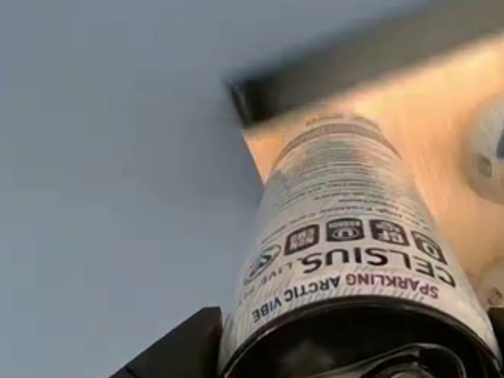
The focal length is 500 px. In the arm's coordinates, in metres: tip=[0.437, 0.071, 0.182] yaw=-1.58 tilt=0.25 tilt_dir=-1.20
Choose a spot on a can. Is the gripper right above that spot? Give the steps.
Can: pixel (355, 338)
Where the gripper would land: (361, 333)
Gap right in the image ≈ -0.009 m
Gap up in the image ≈ 0.011 m
Image right, in the arm's axes = (cos(yaw), sin(yaw)) = (cos(-1.58), sin(-1.58)) = (-0.009, -1.000)
Image up, in the arm's axes = (-sin(yaw), cos(yaw)) = (1.000, -0.009)
Move = gap right × image right + gap up × image up = -0.009 × (-0.009, -1.000) + 0.011 × (1.000, -0.009) = (0.011, 0.009) m
Target = tip + move = (0.437, 0.071) + (0.011, 0.009) = (0.448, 0.080) m
Distance to move = √(0.011² + 0.009²) = 0.014 m
Lined up (within 0.02 m)? 0.014 < 0.02, so yes
